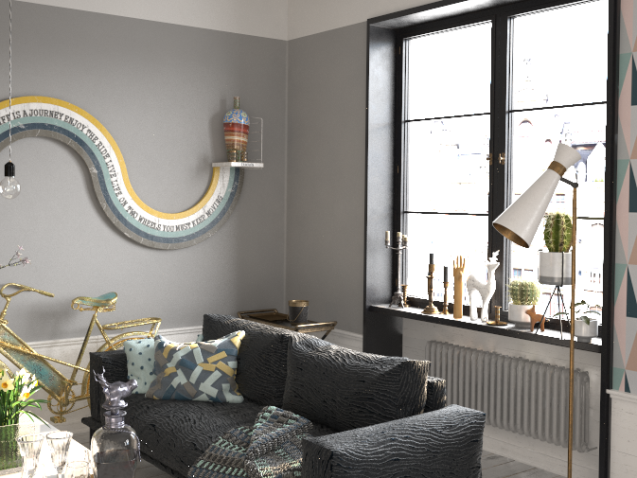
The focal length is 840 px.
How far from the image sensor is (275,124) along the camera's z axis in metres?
6.06

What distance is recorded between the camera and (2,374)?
3.14 m

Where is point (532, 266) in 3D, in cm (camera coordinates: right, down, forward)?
(1106, 142, 4308)

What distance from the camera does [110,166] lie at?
5.30m

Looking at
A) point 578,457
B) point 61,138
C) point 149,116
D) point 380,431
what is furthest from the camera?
point 149,116

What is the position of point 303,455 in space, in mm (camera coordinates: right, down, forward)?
(-56, 810, 3155)

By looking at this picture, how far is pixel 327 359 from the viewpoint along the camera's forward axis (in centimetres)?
397

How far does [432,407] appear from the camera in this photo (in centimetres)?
371

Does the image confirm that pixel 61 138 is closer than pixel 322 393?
No

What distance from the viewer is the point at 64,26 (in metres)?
5.12

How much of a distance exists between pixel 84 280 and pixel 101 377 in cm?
265

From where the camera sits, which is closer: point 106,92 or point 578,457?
point 578,457

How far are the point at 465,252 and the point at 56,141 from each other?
141 ft

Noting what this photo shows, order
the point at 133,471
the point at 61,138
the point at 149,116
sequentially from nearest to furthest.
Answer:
1. the point at 133,471
2. the point at 61,138
3. the point at 149,116

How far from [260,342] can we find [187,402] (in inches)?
19.0

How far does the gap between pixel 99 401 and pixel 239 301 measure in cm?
147

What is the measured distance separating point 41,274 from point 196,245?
1057mm

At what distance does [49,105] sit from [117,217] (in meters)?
0.80

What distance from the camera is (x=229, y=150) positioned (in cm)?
561

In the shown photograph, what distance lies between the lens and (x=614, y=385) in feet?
12.9

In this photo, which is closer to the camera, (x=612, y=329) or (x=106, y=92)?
(x=612, y=329)

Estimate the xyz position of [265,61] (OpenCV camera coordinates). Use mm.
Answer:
(-379, -1275, 5979)

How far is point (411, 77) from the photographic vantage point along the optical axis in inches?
218
